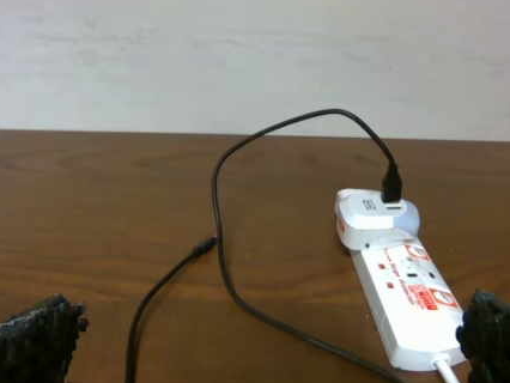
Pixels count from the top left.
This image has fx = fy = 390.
How wide does the white adapter measure? around 0.063 meters
Give me the depth of the white adapter. around 0.289 meters
